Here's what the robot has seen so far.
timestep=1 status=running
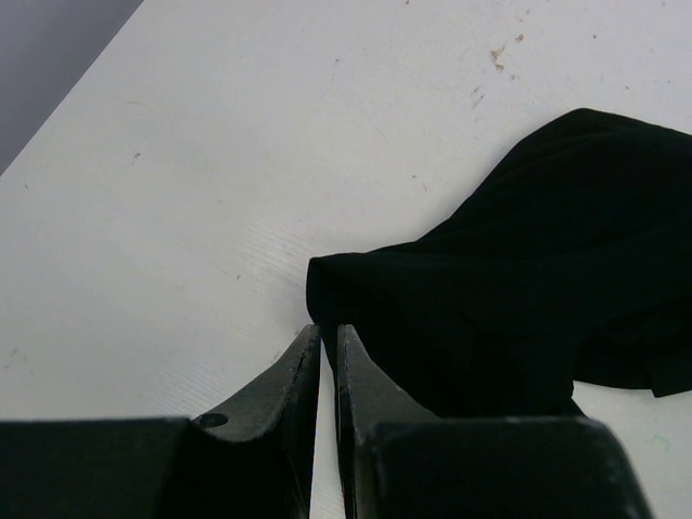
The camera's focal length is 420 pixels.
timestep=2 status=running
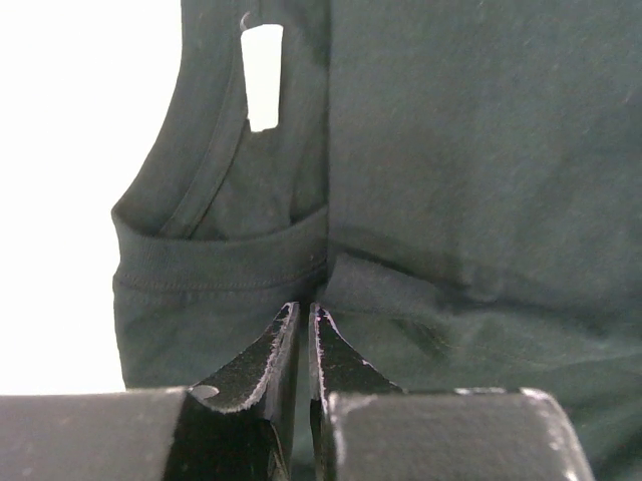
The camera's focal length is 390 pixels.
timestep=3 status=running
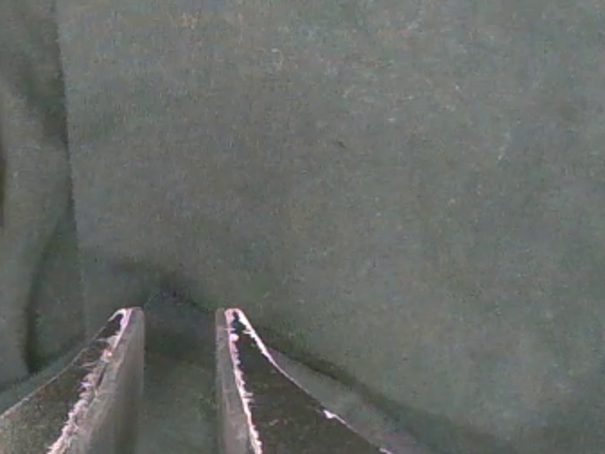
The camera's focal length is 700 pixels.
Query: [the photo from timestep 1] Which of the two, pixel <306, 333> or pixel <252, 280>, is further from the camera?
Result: pixel <252, 280>
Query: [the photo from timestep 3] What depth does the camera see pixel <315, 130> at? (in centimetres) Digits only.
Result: 17.4
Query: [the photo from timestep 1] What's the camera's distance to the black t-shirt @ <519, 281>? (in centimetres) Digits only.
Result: 28.9
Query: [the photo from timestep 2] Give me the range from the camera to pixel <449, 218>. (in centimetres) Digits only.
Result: 14.8
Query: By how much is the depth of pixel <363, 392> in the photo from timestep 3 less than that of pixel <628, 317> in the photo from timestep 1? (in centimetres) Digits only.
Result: 10.0
